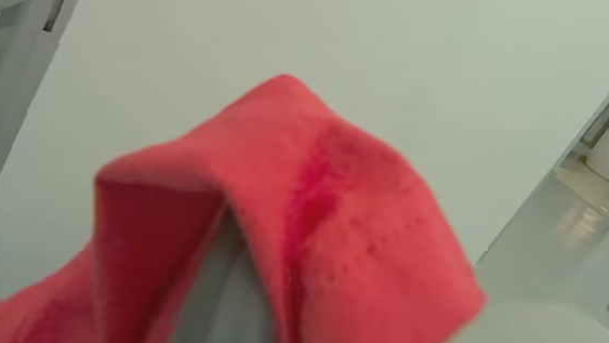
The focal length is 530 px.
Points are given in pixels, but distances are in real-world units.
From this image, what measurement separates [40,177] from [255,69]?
0.242 metres

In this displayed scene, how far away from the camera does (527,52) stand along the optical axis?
775 mm

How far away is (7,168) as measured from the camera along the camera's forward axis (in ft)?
1.620

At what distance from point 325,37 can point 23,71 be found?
30.8 centimetres

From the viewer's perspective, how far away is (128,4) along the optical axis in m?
0.450

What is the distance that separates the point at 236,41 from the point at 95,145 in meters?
0.176

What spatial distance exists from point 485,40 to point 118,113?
48.5 centimetres

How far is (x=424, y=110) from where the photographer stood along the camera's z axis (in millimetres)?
745

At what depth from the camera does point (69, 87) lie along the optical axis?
47.3cm

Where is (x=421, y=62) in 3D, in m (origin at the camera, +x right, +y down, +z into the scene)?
(0.151, -0.140, 0.680)

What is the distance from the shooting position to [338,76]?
2.052 feet

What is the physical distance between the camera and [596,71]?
912mm

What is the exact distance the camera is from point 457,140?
32.79 inches

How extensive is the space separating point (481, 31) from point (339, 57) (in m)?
0.222

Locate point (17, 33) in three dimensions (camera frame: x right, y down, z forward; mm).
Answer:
(-241, -115, 422)

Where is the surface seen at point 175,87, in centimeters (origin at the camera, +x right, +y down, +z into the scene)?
(-13.1, -8.5, 52.7)

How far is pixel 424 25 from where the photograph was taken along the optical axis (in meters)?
0.642

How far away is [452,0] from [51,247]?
1.786 feet
